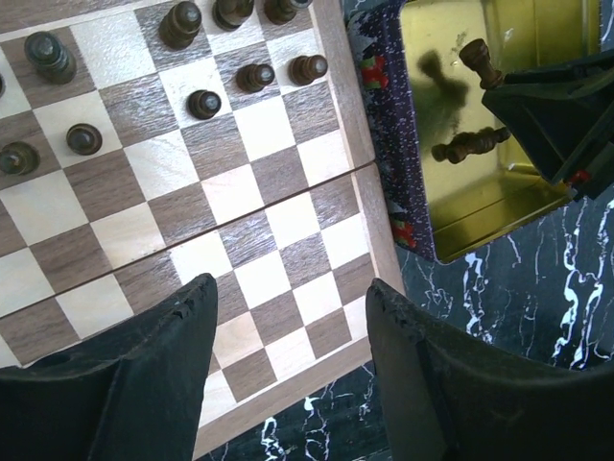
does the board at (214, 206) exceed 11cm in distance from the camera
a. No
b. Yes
b.

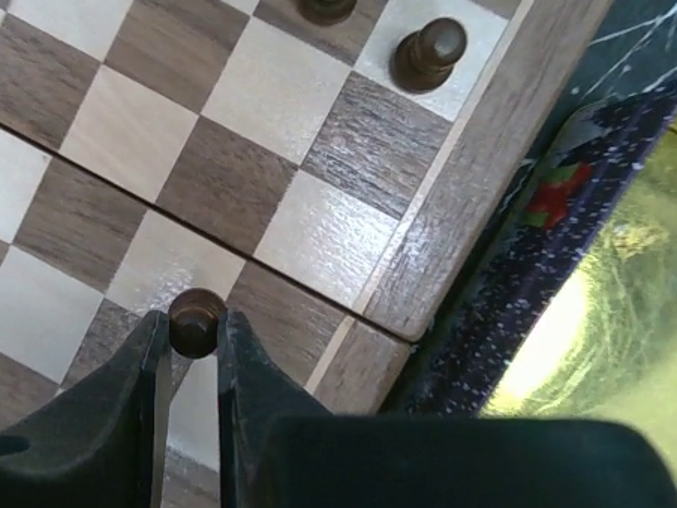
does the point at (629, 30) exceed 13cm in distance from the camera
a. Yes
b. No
a.

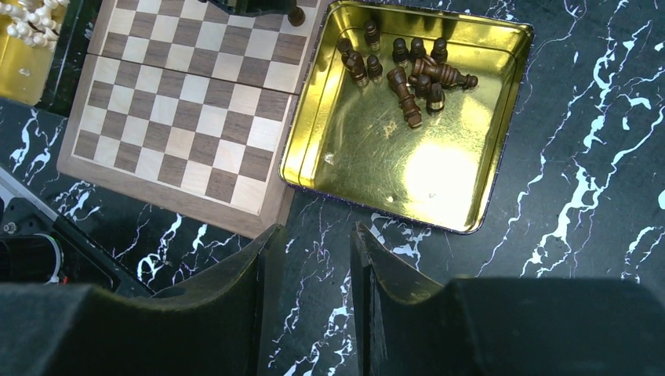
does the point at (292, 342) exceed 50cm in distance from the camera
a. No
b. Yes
a.

